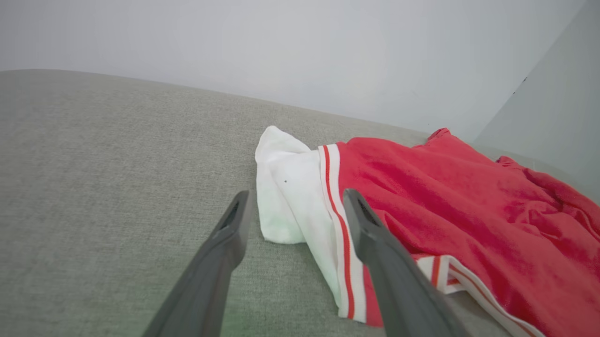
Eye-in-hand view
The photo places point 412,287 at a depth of six centimetres.
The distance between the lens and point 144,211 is sixteen centimetres.
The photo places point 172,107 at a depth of twenty-eight centimetres.
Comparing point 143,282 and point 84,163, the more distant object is point 84,163.
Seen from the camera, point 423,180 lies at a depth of twenty centimetres.
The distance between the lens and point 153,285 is thirteen centimetres.
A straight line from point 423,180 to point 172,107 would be twenty-eight centimetres long.
